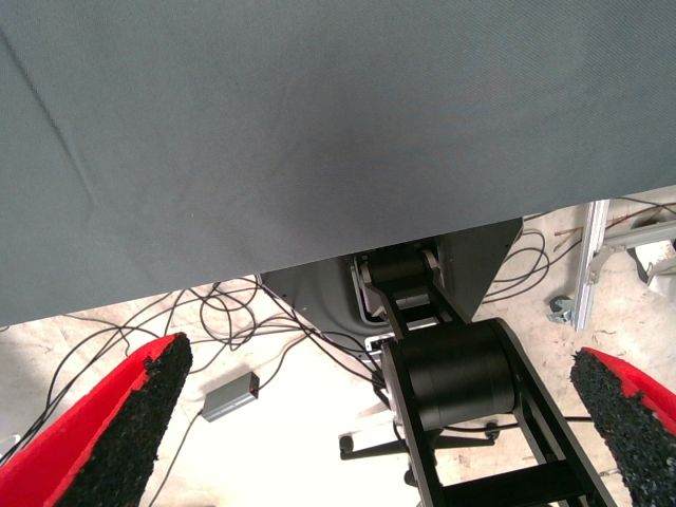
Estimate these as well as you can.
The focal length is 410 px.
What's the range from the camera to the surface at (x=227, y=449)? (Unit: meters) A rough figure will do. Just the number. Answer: 1.62
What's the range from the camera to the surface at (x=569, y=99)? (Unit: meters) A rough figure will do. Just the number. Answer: 0.22
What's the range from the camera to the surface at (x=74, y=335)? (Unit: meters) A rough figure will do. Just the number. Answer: 1.25
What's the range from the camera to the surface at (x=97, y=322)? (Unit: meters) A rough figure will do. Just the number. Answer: 1.24
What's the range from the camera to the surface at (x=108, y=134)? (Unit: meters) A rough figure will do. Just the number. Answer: 0.20
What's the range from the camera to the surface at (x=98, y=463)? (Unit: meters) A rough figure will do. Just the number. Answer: 0.06
